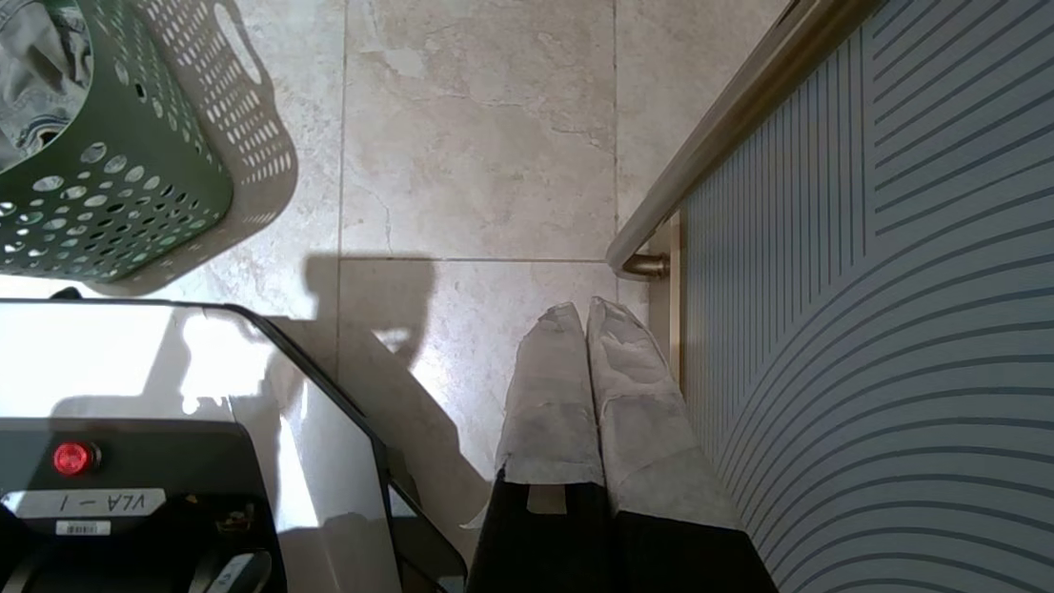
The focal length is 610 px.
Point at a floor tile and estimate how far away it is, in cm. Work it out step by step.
Pixel: (481, 77)
Edge pixels: (345, 129), (613, 129)
Size in the image = 613 - 345 = 268 px
Real size ≈ 32.2 cm
Depth = focal length × real size / size in the image = 610 × 32.2 / 268 = 73.3 cm
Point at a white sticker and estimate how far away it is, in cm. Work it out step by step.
Pixel: (79, 501)
Edge pixels: (5, 505), (164, 501)
Size in the image = √((164 - 5)² + (505 - 501)²) = 159 px
Real size ≈ 12.0 cm
Depth = focal length × real size / size in the image = 610 × 12.0 / 159 = 46.0 cm
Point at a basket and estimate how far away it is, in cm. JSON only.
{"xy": [122, 192], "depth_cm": 52.0}
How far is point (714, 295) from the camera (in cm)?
53.3
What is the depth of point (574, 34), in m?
0.75
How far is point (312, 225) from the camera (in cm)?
72.3
